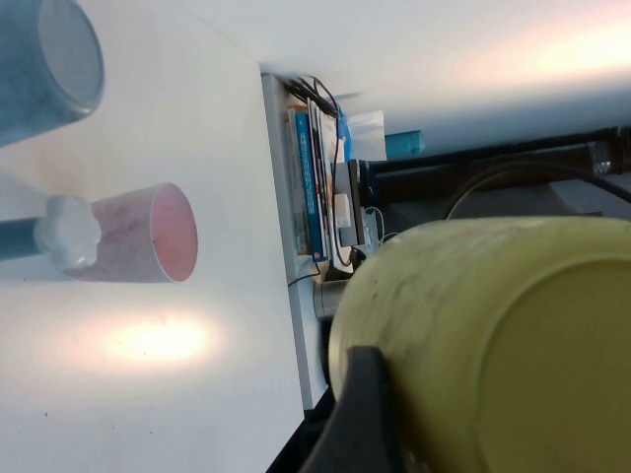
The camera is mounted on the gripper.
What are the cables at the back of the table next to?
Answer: The books
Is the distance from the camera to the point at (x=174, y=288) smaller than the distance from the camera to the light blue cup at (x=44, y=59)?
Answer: Nope
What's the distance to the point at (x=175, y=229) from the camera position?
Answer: 50.0 cm
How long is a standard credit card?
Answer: A standard credit card is about 85.6 mm long.
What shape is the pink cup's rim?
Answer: Round
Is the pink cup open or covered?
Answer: Open
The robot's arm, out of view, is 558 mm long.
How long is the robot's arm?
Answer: 558 mm
